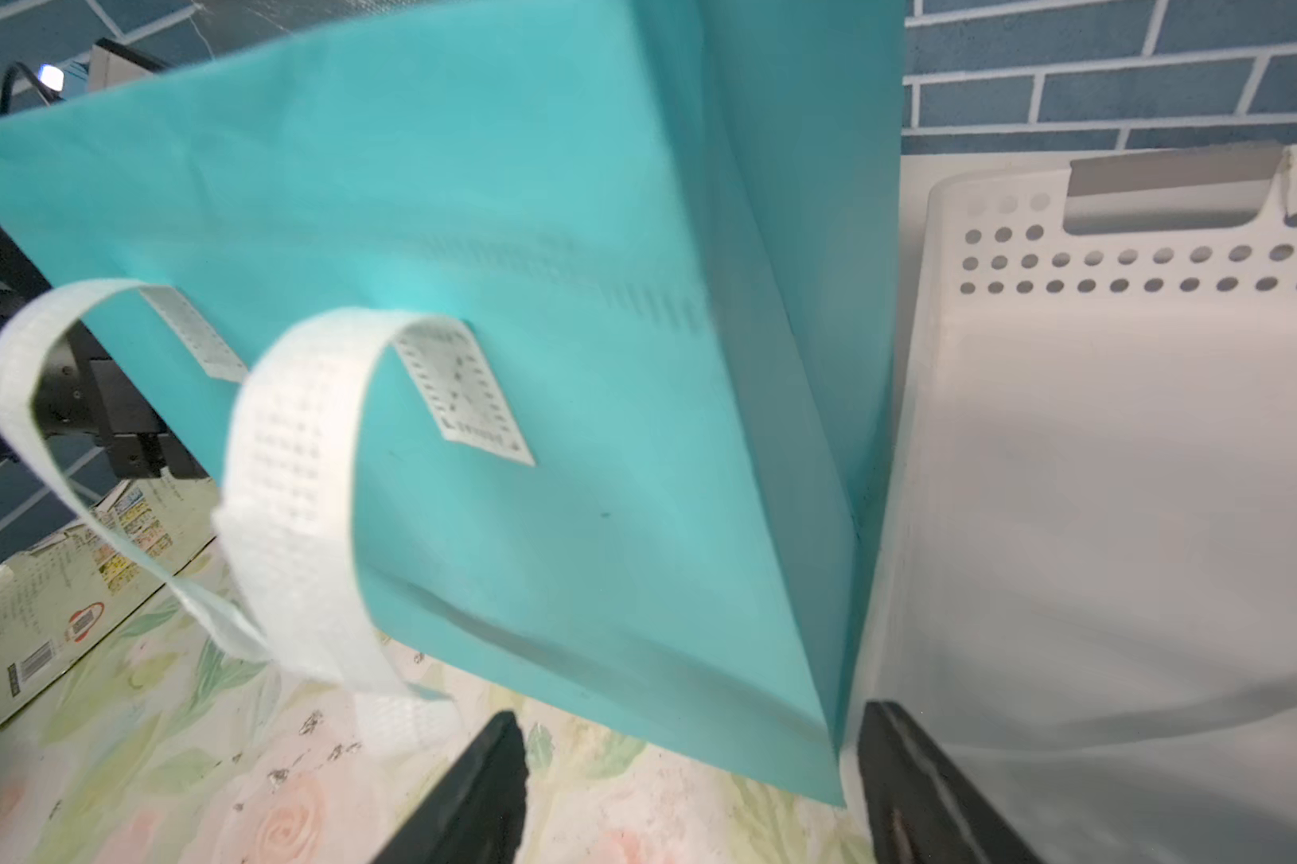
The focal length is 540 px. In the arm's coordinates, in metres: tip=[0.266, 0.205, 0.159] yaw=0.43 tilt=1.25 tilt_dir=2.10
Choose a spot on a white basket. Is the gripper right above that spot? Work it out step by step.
White basket: at (1152, 273)
Going straight down, the gripper lands at: (799, 859)
Error right in the image ≈ 0.223 m
Error up in the image ≈ 0.221 m
Image right, in the arm's axes = (cos(yaw), sin(yaw)) = (cos(0.43), sin(0.43)) = (0.909, 0.417)
Image up, in the arm's axes = (-sin(yaw), cos(yaw)) = (-0.417, 0.909)
Move = error right · image right + error up · image up = 0.223 · (0.909, 0.417) + 0.221 · (-0.417, 0.909) = (0.111, 0.294) m
Target = tip + move = (0.266, 0.205) + (0.111, 0.294) = (0.377, 0.499) m
Distance to move = √(0.111² + 0.294²) = 0.314 m
Lined up (within 0.02 m)? 0.314 ≥ 0.02, so no
